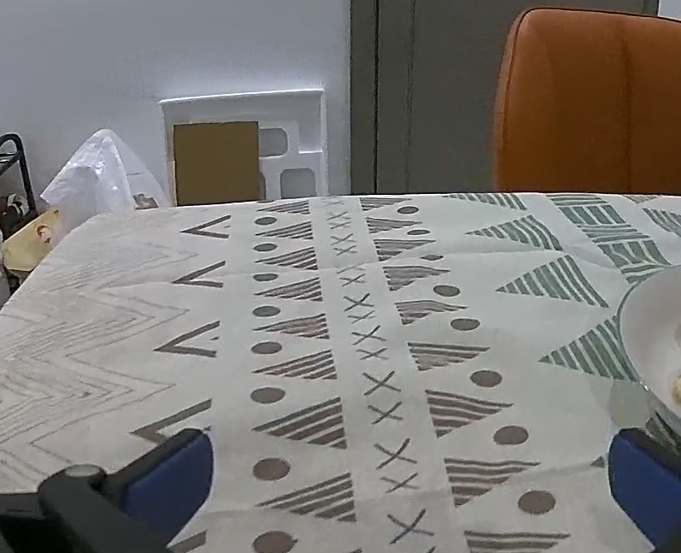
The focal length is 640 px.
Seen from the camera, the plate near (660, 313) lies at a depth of 37.5 centimetres.
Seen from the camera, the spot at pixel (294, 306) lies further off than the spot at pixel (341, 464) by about 12.5 centimetres.
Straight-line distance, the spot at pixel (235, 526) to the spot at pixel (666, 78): 84.8 centimetres.
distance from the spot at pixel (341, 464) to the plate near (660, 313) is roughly 22.6 centimetres
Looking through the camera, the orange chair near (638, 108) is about 82.7 centimetres away.
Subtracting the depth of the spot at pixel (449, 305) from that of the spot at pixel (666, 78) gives 38.2 centimetres.
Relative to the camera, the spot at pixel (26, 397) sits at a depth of 35.8 centimetres.
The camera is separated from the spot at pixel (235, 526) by 28.3 centimetres.
